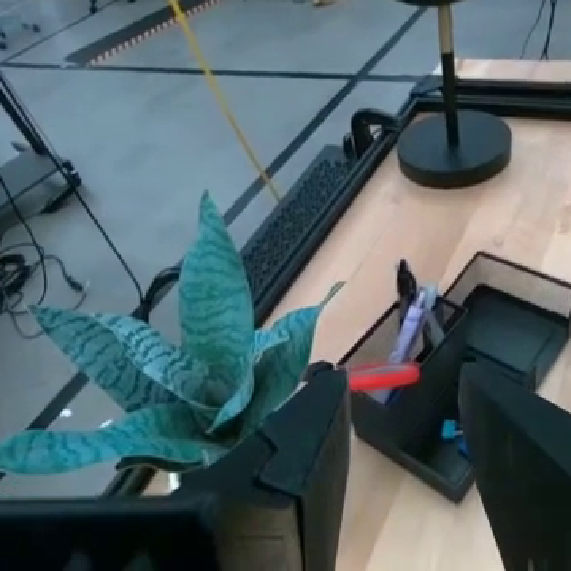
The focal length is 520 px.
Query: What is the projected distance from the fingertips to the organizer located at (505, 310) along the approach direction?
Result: About 37.3 cm
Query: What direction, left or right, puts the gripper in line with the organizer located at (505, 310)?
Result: Right
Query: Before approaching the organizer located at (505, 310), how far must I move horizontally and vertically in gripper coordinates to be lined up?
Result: 13.8 cm right; 13.5 cm down
